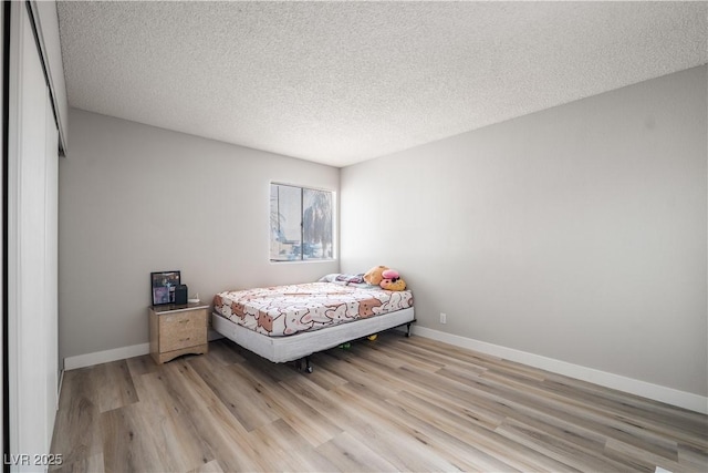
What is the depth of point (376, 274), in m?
4.547
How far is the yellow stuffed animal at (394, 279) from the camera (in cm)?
437.9
